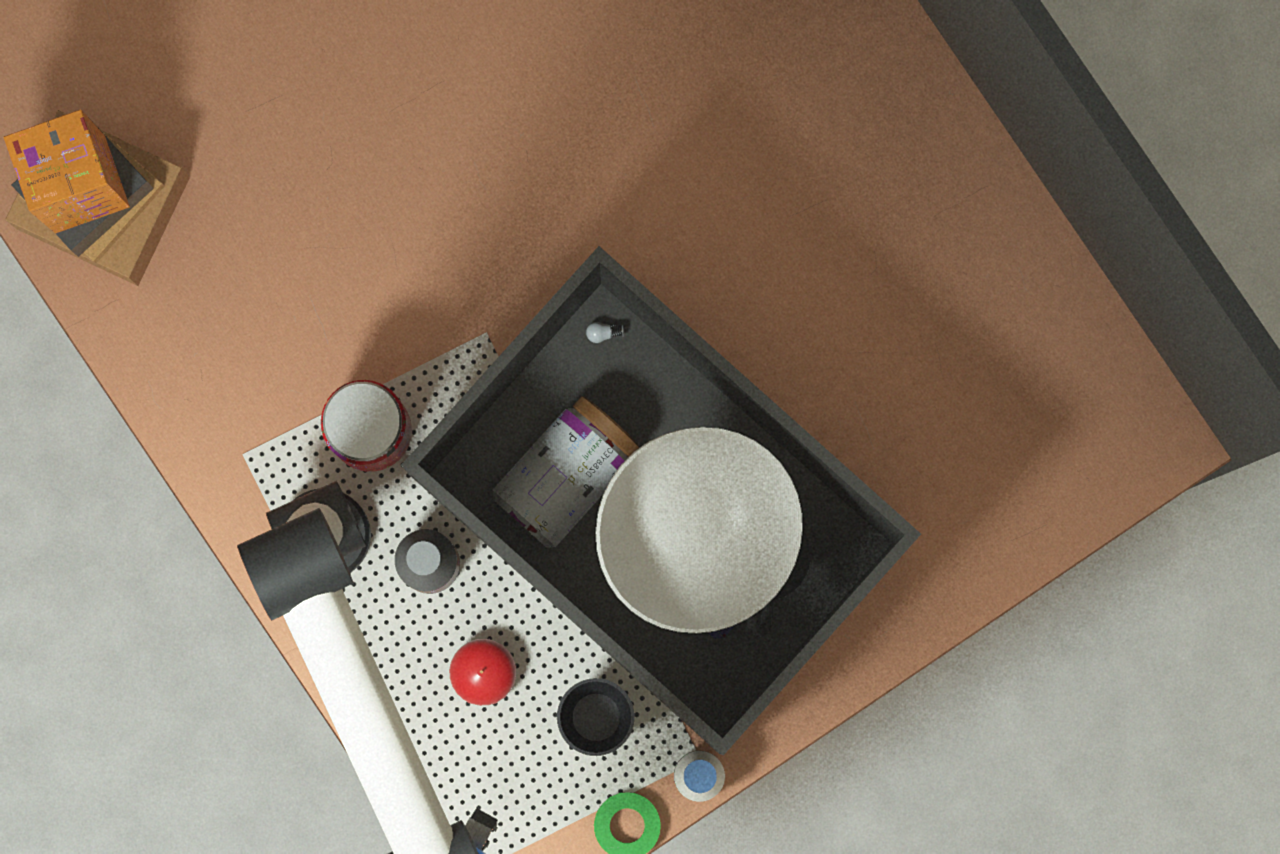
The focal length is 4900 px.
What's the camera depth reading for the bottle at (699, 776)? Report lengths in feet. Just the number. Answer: 14
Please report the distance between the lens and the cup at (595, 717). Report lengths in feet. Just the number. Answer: 15
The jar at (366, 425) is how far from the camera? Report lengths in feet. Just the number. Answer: 14
